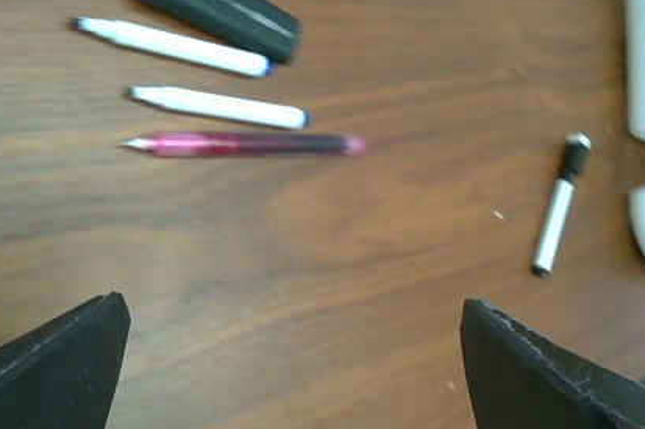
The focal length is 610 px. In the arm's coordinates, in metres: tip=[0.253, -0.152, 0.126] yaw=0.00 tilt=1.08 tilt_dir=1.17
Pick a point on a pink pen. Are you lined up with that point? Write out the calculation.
Pink pen: pixel (164, 144)
Going straight down, the gripper lands at: (127, 297)
Error right in the picture: about 0.010 m
Error up in the picture: about 0.061 m
Picture right, in the arm's axes = (cos(yaw), sin(yaw)) = (cos(0.00), sin(0.00)) = (1.000, 0.000)
Picture up, in the arm's axes = (-sin(yaw), cos(yaw)) = (0.000, 1.000)
Move = error right * picture right + error up * picture up = 0.010 * (1.000, 0.000) + 0.061 * (0.000, 1.000) = (0.010, 0.061) m
Goal = tip + move = (0.253, -0.152) + (0.010, 0.061) = (0.263, -0.091) m
Distance to move = sqrt(0.010^2 + 0.061^2) = 0.062 m
Lined up (within 0.02 m)? 0.062 >= 0.02, so no
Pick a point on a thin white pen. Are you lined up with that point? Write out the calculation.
Thin white pen: pixel (122, 33)
Going straight down, the gripper lands at: (127, 297)
Error right in the picture: about -0.010 m
Error up in the picture: about 0.103 m
Picture right, in the arm's axes = (cos(yaw), sin(yaw)) = (cos(0.00), sin(0.00)) = (1.000, 0.000)
Picture up, in the arm's axes = (-sin(yaw), cos(yaw)) = (0.000, 1.000)
Move = error right * picture right + error up * picture up = -0.010 * (1.000, 0.000) + 0.103 * (0.000, 1.000) = (-0.010, 0.103) m
Goal = tip + move = (0.253, -0.152) + (-0.010, 0.103) = (0.243, -0.049) m
Distance to move = sqrt((-0.010)^2 + 0.103^2) = 0.103 m
Lined up (within 0.02 m)? 0.103 >= 0.02, so no
